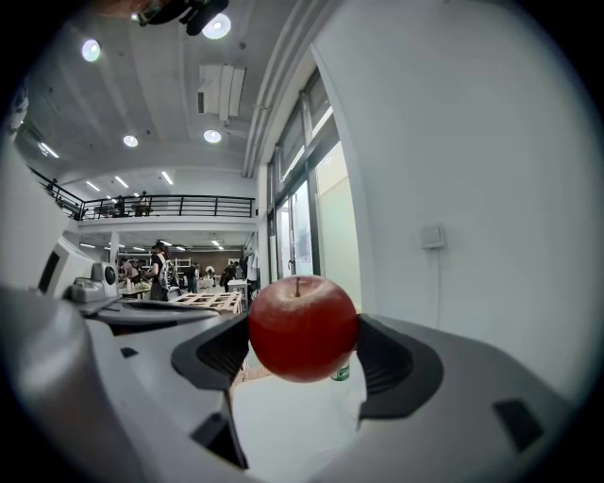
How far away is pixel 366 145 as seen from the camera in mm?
651

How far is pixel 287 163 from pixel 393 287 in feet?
10.689

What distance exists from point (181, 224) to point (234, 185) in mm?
2283

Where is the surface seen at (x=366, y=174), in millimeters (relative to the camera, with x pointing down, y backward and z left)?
(-362, -670, -332)

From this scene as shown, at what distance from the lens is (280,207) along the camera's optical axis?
322.4 cm

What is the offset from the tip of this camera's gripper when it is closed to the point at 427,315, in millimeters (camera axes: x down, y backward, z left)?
(218, -289, -467)

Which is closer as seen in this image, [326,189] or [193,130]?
[326,189]

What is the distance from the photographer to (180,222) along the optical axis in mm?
3738

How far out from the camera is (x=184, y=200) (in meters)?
3.912

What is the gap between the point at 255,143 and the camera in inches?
142.34

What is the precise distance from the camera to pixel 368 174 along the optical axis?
25.93 inches

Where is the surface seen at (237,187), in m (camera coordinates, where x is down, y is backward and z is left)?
(-2.034, -4.742, 2.415)

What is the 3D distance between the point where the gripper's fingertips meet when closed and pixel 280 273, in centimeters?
301.0

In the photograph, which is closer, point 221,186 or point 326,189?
point 326,189

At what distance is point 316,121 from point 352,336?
8.682 ft

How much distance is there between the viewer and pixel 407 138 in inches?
17.72

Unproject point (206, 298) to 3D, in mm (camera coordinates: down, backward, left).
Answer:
(454, -984, 790)

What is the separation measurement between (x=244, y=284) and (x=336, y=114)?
3197mm

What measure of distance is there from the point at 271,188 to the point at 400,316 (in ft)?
14.149

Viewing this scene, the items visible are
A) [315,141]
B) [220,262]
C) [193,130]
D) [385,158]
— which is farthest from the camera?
[220,262]

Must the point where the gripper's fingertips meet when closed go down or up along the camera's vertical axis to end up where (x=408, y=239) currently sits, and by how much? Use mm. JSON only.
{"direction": "up", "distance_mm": 68}

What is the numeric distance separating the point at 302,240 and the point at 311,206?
0.545 metres

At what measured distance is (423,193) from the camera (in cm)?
43.1

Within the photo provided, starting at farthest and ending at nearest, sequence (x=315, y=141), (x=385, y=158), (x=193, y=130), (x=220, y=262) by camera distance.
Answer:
1. (x=220, y=262)
2. (x=193, y=130)
3. (x=315, y=141)
4. (x=385, y=158)

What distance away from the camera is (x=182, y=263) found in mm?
5795

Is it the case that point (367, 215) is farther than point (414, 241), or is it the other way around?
point (367, 215)

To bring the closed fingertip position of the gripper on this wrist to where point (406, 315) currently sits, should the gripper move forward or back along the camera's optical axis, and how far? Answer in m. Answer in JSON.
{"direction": "forward", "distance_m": 0.364}
